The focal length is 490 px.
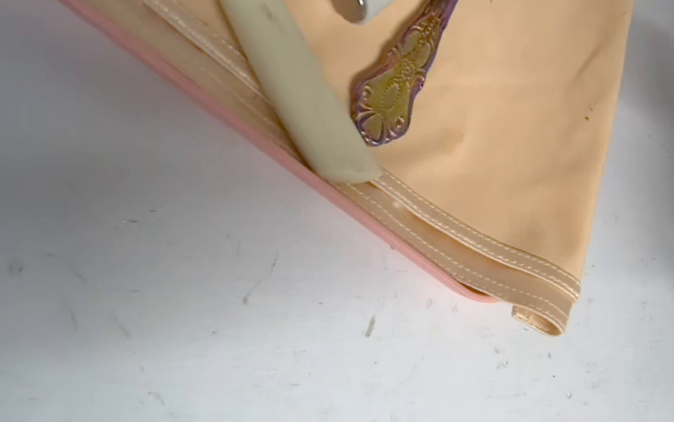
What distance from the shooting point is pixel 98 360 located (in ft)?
0.504

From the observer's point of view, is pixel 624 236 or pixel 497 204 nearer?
pixel 497 204

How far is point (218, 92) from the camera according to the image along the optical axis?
0.169 meters

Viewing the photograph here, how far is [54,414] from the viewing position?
148 millimetres

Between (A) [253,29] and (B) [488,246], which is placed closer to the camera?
(A) [253,29]

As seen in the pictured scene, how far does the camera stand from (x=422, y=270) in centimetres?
20.5

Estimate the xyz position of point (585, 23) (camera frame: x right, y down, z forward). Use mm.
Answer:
(128, -90, 240)

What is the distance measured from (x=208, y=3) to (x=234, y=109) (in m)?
0.034

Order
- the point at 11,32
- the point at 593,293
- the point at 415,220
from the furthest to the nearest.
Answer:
1. the point at 593,293
2. the point at 415,220
3. the point at 11,32

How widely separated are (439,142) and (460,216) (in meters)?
0.031

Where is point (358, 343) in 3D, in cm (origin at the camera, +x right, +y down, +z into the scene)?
(1.0, 4.9, 19.0)

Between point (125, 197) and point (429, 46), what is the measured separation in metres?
0.129

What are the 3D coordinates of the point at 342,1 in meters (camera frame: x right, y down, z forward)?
(0.003, -0.072, 0.184)

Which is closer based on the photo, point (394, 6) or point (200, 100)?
point (200, 100)

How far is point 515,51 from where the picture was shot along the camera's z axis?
0.230 metres

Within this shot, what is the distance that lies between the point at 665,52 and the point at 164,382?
338 mm

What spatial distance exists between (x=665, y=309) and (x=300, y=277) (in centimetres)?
24.2

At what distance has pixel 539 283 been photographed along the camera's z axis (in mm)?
195

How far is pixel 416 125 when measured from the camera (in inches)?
8.00

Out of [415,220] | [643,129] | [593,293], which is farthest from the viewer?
[643,129]

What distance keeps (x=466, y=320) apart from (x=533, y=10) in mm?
147

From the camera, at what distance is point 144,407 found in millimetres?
158

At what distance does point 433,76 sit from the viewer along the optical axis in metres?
0.209
